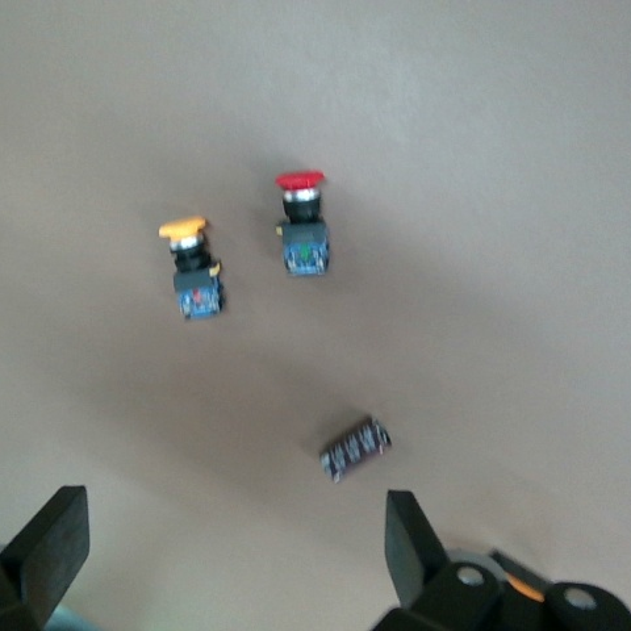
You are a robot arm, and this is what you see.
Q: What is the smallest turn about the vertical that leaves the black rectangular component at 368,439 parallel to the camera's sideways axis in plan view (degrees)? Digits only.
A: 40
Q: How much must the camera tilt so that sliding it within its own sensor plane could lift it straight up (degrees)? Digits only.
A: 72
